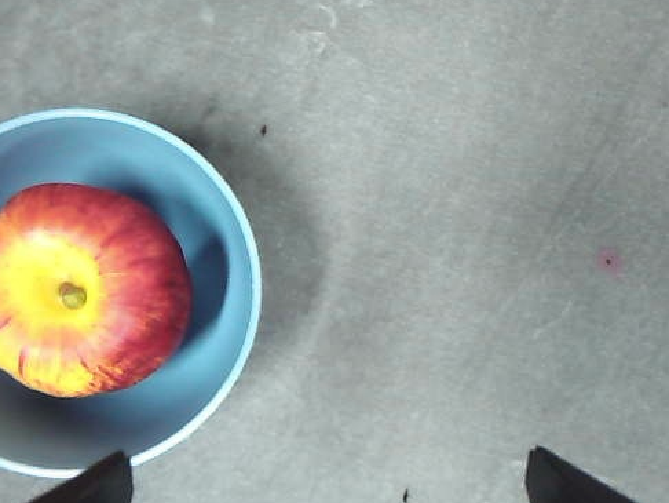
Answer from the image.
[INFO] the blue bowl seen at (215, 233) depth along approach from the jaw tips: 0.12 m
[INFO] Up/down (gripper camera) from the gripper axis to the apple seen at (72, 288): up
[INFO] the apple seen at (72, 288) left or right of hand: left
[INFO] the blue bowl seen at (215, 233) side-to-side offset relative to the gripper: left by 0.04 m
